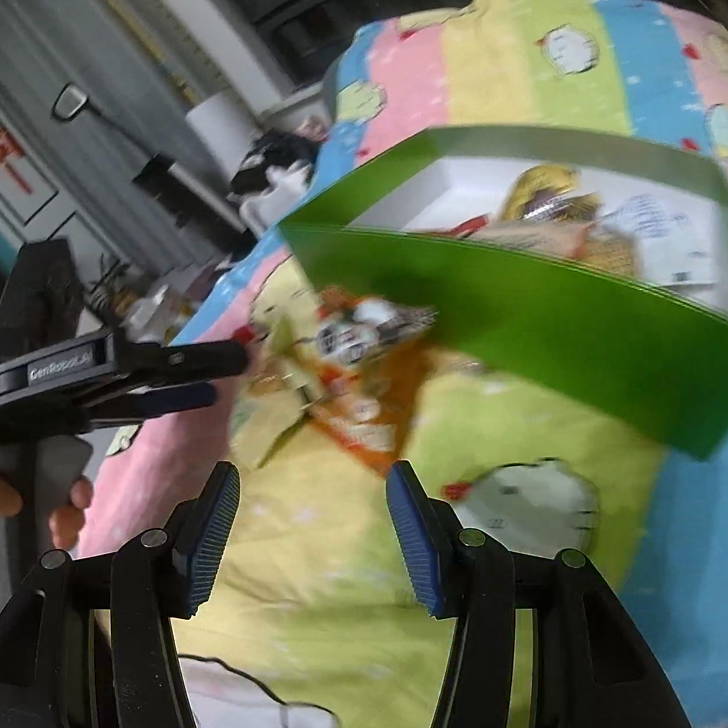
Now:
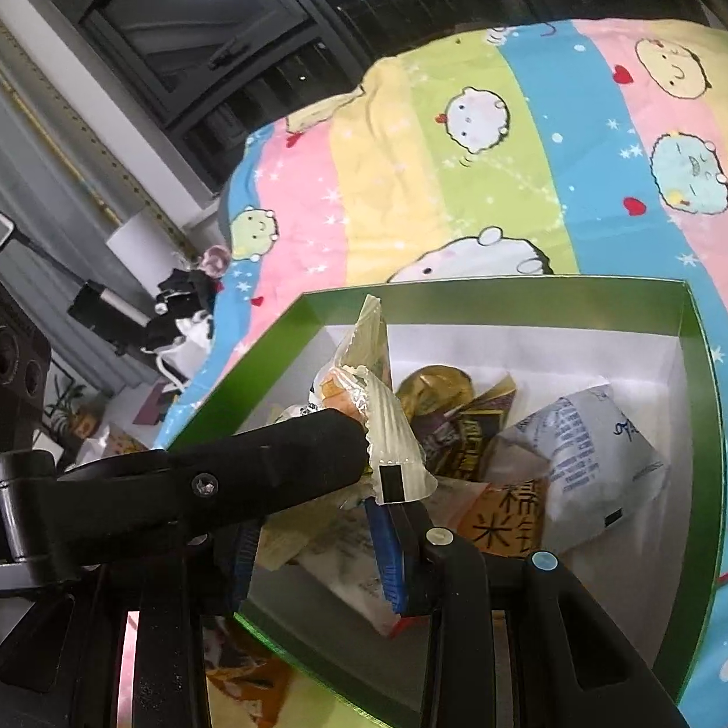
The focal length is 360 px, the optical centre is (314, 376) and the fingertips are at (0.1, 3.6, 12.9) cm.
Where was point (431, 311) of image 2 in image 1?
[532, 150]
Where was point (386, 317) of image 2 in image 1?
[496, 151]
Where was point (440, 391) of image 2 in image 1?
[553, 180]
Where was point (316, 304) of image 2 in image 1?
[437, 138]
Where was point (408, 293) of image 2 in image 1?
[518, 134]
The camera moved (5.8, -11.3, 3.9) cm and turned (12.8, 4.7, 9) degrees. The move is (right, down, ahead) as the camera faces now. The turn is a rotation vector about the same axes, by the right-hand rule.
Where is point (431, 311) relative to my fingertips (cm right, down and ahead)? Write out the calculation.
Match in image 1: (532, 150)
Lens distortion: too large to triangulate
Estimated depth: about 21.9 cm
Right of the camera: about 7.5 cm
Down from the camera: about -4.2 cm
Offset = (right, down, depth) - fingertips = (7.5, -4.2, 21.9) - (0.1, 3.6, 12.9) = (7.4, -7.8, 9.0) cm
Would closing now pinch that exact spot? no
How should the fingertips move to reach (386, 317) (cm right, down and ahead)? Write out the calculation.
Match in image 1: (496, 151)
Lens distortion: too large to triangulate
Estimated depth: about 24.7 cm
Right of the camera: about 5.1 cm
Down from the camera: about -4.2 cm
Offset = (right, down, depth) - fingertips = (5.1, -4.2, 24.7) - (0.1, 3.6, 12.9) = (5.0, -7.8, 11.8) cm
Would closing now pinch that exact spot? no
